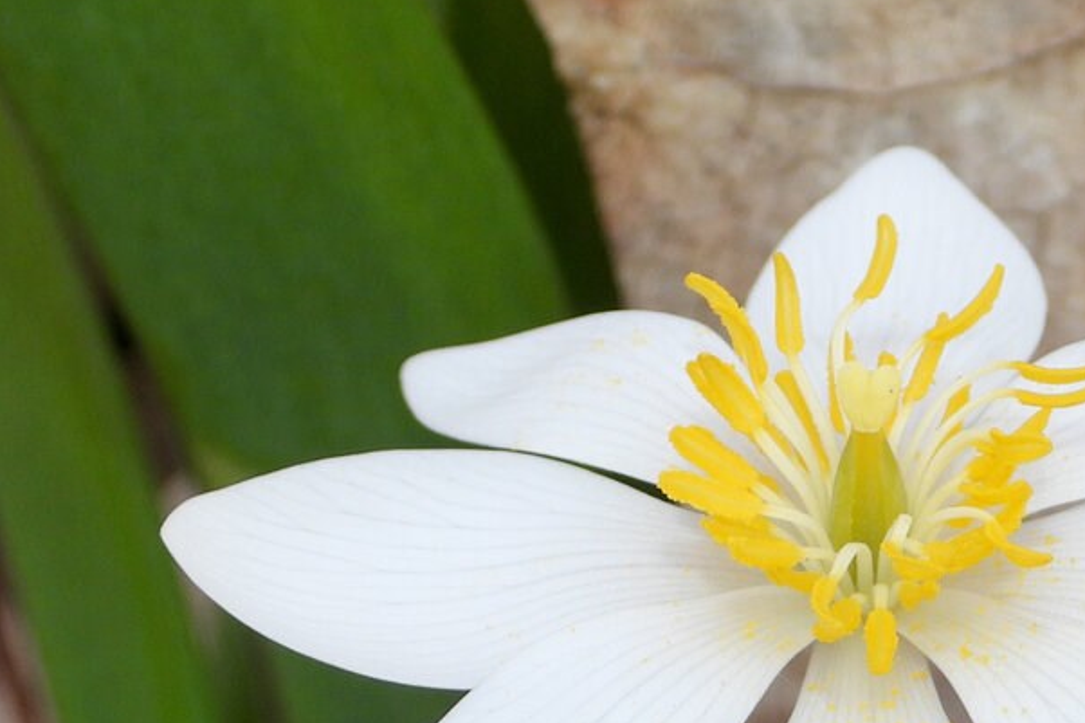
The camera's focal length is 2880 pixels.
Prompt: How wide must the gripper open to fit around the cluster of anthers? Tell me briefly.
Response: About 1.3 cm.

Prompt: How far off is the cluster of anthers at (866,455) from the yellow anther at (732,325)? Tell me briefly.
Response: The distance is about 0.7 cm.

